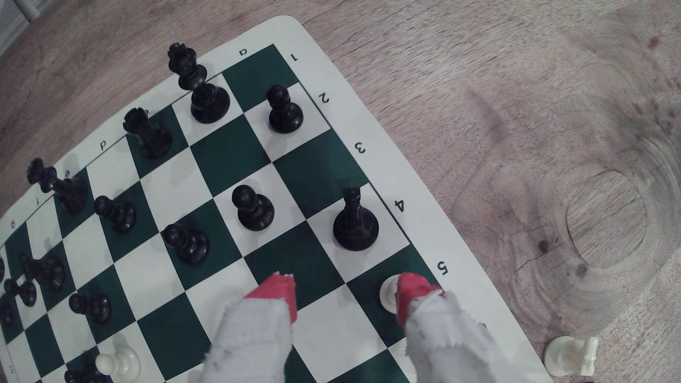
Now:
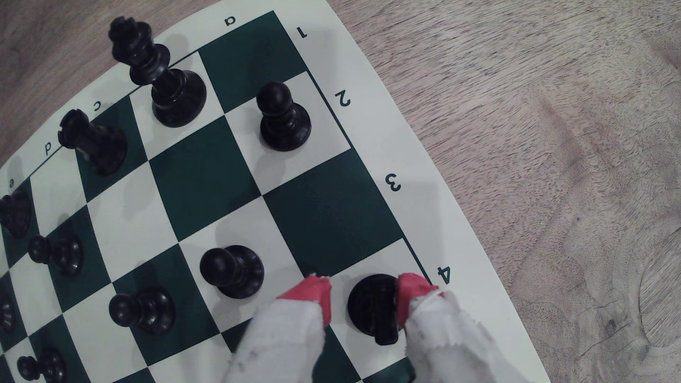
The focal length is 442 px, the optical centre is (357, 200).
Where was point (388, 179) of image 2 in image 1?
[357, 146]
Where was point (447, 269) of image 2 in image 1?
[401, 202]
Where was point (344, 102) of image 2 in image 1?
[324, 100]
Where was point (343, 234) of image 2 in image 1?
[328, 183]
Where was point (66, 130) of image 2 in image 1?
[129, 121]
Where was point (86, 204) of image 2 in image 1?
[139, 180]
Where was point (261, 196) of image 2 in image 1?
[271, 162]
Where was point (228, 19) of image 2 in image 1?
[241, 51]
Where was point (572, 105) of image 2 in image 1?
[492, 89]
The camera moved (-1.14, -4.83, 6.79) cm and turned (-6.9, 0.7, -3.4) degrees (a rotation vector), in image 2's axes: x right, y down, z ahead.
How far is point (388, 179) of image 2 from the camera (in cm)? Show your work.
Same point in image 1: (357, 146)
Lens distortion: small
Without the rotation = (357, 146) rotated by (6.9, -0.7, 3.4) degrees = (356, 91)
Parallax in y = 91 - 179 = -88 px
Pixels from centre = 91 - 200 = -109 px
Depth = (focal length × move down - pixels from centre × move ahead) / parallax = (442 × (-4.83) - (-109) × 6.79) / (-88) = (-2134.86 - (-740.11)) / (-88) = -1394.75 / (-88) = 15.8 cm
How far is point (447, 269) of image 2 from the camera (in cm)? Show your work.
Same point in image 1: (401, 202)
Lens distortion: small
Without the rotation = (401, 202) rotated by (6.9, -0.7, 3.4) degrees = (397, 151)
Parallax in y = 151 - 269 = -118 px
Pixels from centre = 151 - 200 = -49 px
Depth = (focal length × move down - pixels from centre × move ahead) / parallax = (442 × (-4.83) - (-49) × 6.79) / (-118) = (-2134.86 - (-332.71)) / (-118) = -1802.15 / (-118) = 15.3 cm
